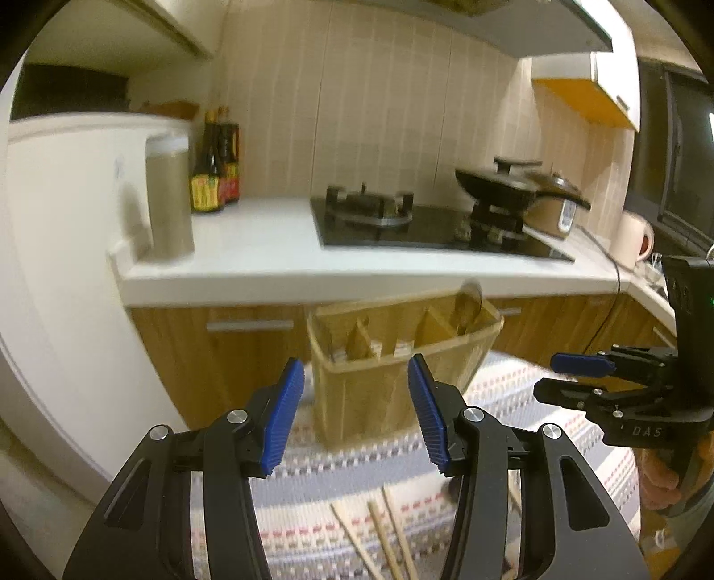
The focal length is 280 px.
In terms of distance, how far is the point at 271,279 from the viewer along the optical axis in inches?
14.41

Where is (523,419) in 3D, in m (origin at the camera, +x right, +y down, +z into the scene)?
(0.230, 0.172, 0.305)

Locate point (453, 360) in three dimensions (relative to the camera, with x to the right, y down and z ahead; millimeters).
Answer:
(87, 59, 235)

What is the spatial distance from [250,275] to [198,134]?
53.8 cm

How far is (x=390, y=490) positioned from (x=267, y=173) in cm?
89.0

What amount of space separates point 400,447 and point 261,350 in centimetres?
27.8

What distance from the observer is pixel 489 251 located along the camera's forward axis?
540mm

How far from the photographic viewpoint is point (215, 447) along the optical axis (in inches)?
2.38

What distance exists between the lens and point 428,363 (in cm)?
21.9

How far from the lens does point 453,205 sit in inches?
39.43

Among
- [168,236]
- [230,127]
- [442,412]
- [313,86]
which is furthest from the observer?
[313,86]

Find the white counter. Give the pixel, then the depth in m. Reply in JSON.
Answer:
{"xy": [277, 254], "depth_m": 0.415}

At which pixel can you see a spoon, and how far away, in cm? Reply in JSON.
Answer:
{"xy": [467, 306], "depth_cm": 29.6}

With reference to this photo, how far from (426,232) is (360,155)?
432mm

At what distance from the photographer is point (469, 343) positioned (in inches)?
9.08

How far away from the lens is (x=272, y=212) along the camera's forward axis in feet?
2.09

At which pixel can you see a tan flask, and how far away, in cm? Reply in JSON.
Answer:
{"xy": [170, 201], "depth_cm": 31.2}

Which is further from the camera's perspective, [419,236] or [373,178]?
[373,178]

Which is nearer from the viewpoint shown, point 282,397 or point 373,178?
point 282,397

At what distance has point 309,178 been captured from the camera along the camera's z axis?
843mm
